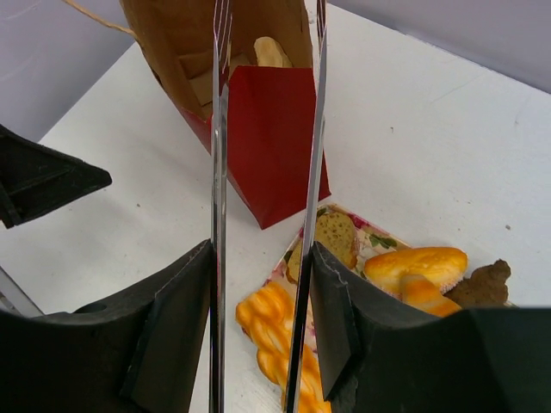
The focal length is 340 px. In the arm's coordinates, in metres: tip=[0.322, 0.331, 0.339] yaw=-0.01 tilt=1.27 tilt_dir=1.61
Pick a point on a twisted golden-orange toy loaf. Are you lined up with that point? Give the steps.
Twisted golden-orange toy loaf: at (442, 264)
Going straight down, the gripper lands at: (308, 314)
Offset right in the image ≈ 0.158 m
Offset up in the image ≈ 0.046 m
Image right, in the arm's axes = (cos(yaw), sin(yaw)) = (cos(-0.01), sin(-0.01)) = (1.000, -0.010)
Image up, in the arm's axes = (-sin(yaw), cos(yaw)) = (0.010, 1.000)
Move = offset right * image right + offset up * image up = 0.158 * (1.000, -0.010) + 0.046 * (0.010, 1.000) = (0.158, 0.044) m
New position = tip + move = (0.322, 0.331) + (0.158, 0.044) = (0.480, 0.375) m
Length of the move = sqrt(0.158^2 + 0.044^2) = 0.164 m
Lined up (within 0.02 m)? 0.164 >= 0.02, so no
